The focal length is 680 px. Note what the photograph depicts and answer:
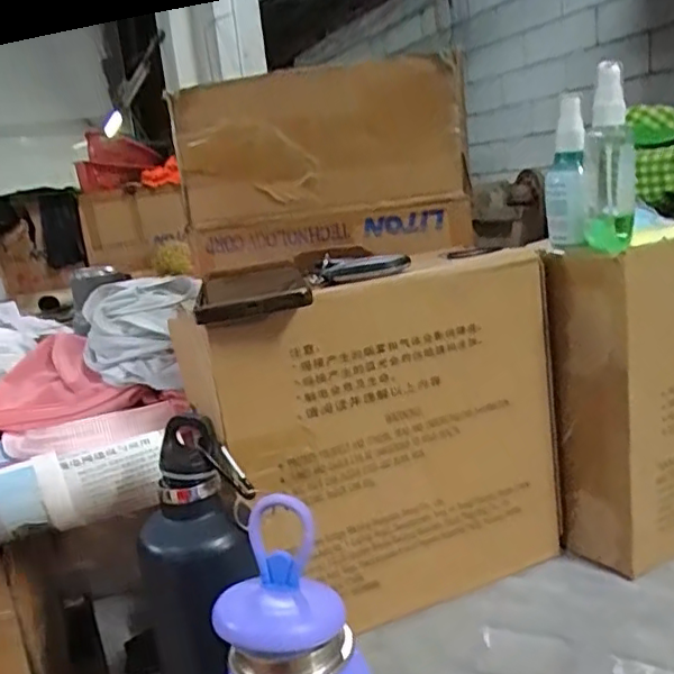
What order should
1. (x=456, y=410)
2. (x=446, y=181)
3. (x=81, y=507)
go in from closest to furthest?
(x=81, y=507), (x=456, y=410), (x=446, y=181)

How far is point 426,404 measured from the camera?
1.776ft

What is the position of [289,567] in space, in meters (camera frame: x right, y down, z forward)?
(-0.022, 0.109, 0.321)

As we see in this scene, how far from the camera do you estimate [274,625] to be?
11.93 inches

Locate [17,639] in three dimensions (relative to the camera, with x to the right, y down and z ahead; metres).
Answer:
(-0.221, 0.209, 0.472)

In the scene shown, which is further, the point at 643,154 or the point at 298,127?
the point at 298,127

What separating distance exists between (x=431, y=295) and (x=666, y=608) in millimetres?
304

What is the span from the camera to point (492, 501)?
0.581 meters

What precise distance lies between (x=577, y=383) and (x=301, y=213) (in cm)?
36.0

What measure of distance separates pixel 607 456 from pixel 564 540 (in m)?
0.107

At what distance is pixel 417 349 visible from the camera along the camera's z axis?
529mm

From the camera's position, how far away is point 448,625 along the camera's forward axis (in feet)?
1.806

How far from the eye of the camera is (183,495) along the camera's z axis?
1.320 ft

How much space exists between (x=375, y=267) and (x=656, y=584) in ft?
1.141

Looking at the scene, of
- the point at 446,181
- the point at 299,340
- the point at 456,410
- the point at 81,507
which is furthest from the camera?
the point at 446,181

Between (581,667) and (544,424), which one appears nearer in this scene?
(581,667)

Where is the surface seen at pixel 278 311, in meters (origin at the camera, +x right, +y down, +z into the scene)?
(-0.040, -0.017, 0.465)

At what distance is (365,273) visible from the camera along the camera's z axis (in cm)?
52.8

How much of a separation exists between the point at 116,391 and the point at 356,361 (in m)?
0.247

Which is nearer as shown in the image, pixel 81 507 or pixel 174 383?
pixel 81 507

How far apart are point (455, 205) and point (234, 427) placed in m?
0.400

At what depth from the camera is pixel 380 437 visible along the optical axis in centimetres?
53.2

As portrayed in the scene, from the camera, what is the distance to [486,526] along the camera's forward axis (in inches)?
22.90
